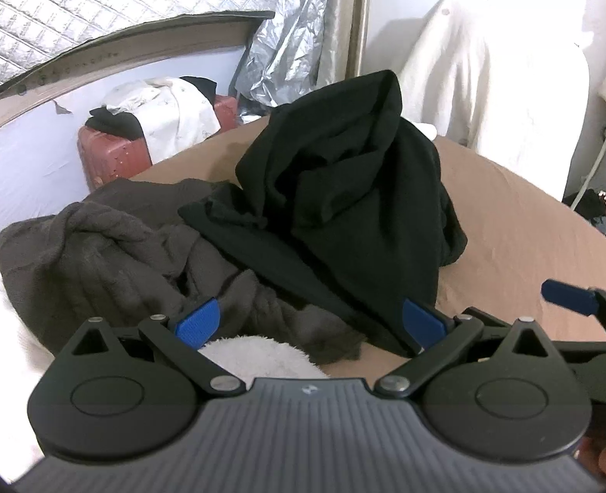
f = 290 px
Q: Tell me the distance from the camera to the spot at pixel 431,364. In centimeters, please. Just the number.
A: 7
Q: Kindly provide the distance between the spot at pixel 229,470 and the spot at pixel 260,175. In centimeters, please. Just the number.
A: 34
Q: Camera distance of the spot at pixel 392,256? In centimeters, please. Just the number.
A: 35
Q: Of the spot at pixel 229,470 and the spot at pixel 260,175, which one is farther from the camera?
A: spot at pixel 260,175
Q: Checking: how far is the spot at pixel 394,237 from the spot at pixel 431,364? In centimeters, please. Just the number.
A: 29
